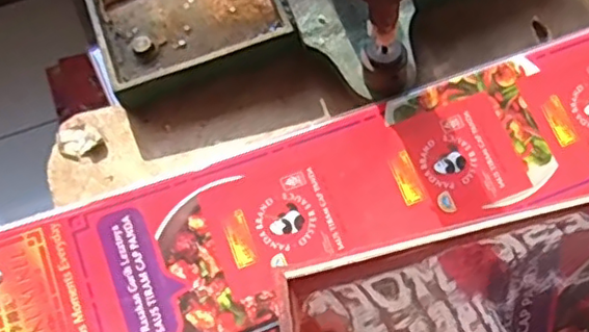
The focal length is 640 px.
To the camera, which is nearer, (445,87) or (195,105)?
(445,87)

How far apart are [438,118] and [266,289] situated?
0.516 ft

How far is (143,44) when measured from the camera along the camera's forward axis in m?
0.49

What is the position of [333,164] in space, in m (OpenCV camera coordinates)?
(0.026, 0.000, 0.411)

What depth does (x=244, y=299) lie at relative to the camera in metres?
0.38

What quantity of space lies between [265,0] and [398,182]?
18.7cm

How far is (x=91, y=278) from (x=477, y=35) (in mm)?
321

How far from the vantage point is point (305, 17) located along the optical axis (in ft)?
1.54

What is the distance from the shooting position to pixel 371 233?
0.39m

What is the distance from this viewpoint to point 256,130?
47.4 centimetres

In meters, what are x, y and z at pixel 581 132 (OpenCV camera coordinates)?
(0.190, -0.023, 0.406)

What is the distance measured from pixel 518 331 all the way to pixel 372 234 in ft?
0.59

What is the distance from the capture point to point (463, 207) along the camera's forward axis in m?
0.39

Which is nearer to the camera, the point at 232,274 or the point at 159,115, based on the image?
the point at 232,274

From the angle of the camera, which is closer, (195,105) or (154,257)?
(154,257)

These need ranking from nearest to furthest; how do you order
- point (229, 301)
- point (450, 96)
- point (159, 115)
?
point (229, 301)
point (450, 96)
point (159, 115)

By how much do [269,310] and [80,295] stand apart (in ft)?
0.36

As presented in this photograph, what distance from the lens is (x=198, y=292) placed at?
0.38 m

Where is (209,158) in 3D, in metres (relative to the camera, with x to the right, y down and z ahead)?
(-0.057, -0.004, 0.462)

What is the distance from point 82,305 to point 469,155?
25.0cm

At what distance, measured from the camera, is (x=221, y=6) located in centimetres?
50.5

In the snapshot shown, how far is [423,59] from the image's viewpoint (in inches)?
18.98

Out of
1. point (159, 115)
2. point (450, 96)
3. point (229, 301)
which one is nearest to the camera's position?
point (229, 301)
